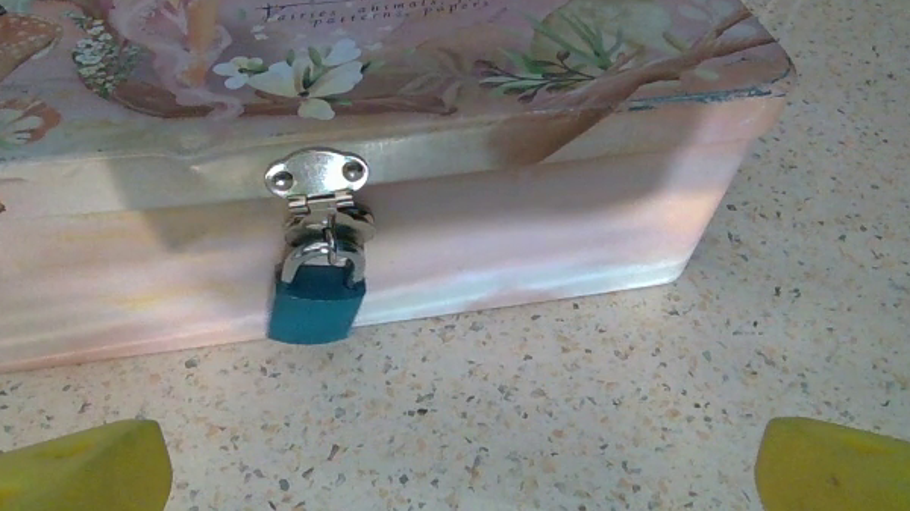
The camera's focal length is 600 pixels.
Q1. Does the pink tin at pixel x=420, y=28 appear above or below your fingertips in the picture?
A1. above

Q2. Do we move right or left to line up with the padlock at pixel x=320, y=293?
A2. left

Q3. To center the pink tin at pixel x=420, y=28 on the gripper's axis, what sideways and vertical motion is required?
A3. left 1.0cm and up 5.1cm

